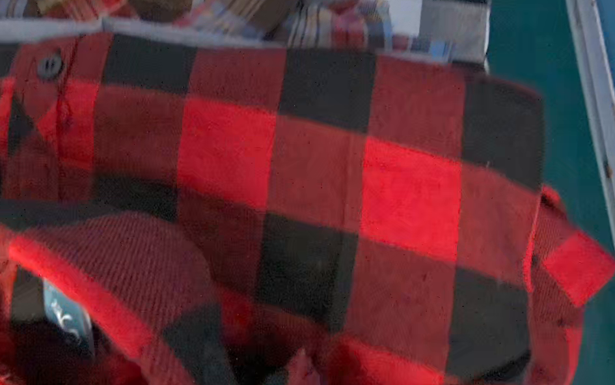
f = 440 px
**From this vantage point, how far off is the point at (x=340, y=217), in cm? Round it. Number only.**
20

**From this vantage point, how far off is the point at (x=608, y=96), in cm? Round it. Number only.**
36

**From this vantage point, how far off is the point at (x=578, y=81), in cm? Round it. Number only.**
36

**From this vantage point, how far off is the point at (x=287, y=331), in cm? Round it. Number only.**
20

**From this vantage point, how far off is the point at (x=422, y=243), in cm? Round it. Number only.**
21

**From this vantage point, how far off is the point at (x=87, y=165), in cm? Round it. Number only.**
18

